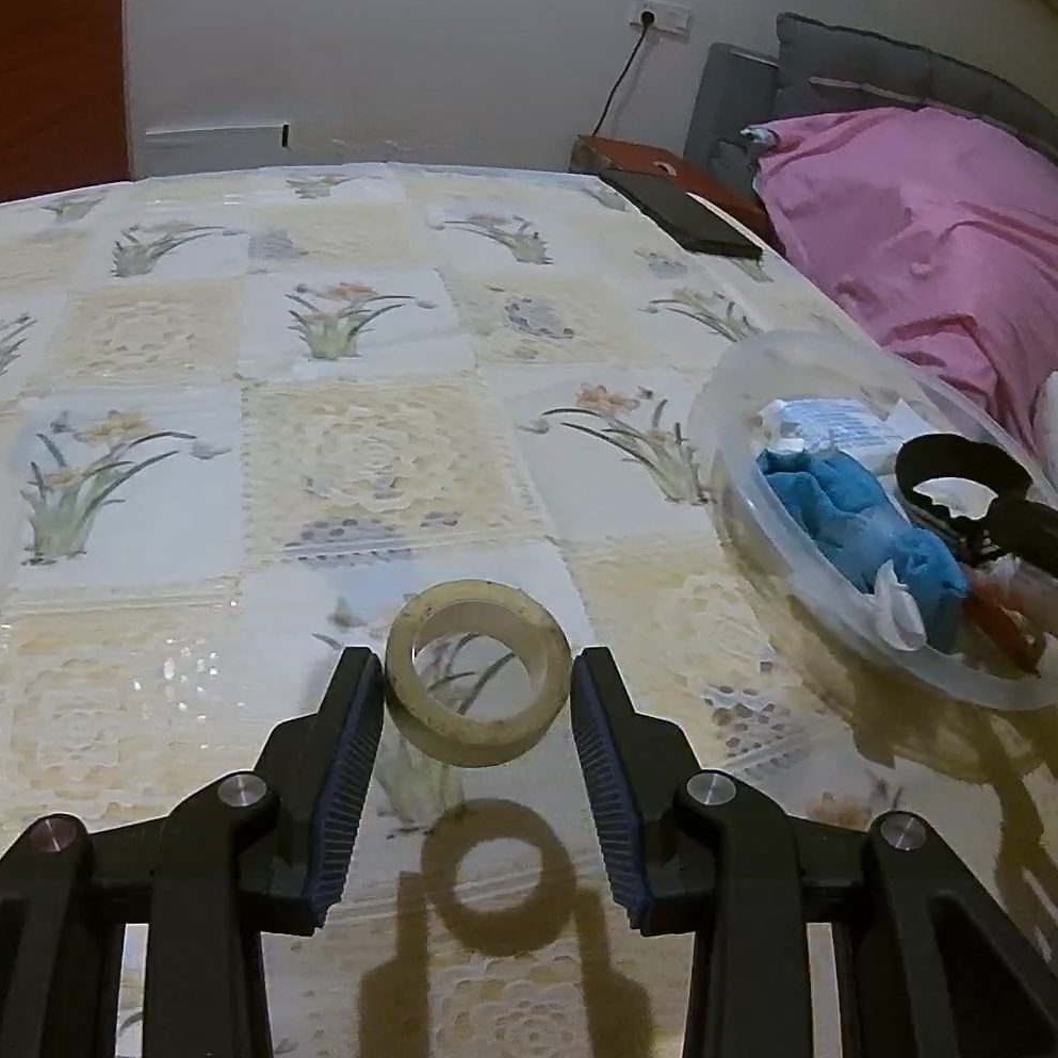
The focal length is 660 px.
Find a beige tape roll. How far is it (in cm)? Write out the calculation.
Position in the image: (452, 608)
Opposite edges: (477, 580), (477, 766)
Span in pixels = 766 − 580 = 186 px
Physical span ≈ 3.8 cm
Distance = focal length × physical span ÷ span in pixels = 660 × 3.8 ÷ 186 = 13.5 cm
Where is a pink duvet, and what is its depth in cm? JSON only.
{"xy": [985, 266], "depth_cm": 82.6}
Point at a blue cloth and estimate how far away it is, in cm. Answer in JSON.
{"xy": [830, 492], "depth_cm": 21.9}
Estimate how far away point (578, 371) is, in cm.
31.3
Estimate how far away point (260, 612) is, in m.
0.196
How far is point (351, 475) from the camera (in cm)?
24.2
